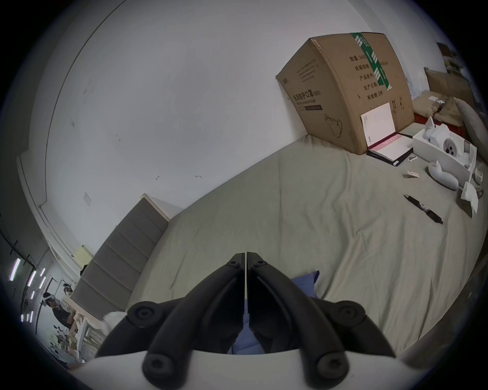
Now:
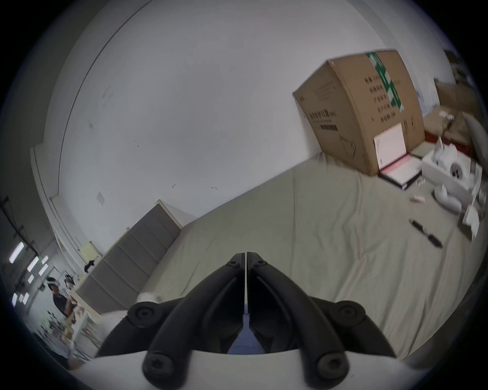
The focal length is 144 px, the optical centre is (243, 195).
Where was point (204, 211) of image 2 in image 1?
[190, 201]
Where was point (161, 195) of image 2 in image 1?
[145, 189]
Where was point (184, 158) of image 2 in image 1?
[167, 148]
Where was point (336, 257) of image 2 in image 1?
[328, 236]
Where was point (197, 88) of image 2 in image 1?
[177, 77]
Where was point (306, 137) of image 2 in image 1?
[291, 120]
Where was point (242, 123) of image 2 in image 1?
[224, 109]
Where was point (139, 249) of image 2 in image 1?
[127, 246]
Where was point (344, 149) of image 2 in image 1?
[330, 129]
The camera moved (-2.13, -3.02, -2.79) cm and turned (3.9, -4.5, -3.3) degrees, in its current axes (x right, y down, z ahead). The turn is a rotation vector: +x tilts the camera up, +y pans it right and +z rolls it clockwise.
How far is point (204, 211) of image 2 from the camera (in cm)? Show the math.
Same point in image 1: (190, 201)
Lens distortion: small
Corrected for the turn = (190, 201) rotated by (-3.9, 4.5, 3.3) degrees = (202, 208)
Disparity in y = 208 − 211 = -3 px, too small to triangulate
Depth ≈ 134.6 cm
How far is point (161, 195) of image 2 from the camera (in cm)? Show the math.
Same point in image 1: (145, 189)
Lens distortion: too large to triangulate
Depth ≈ 132.4 cm
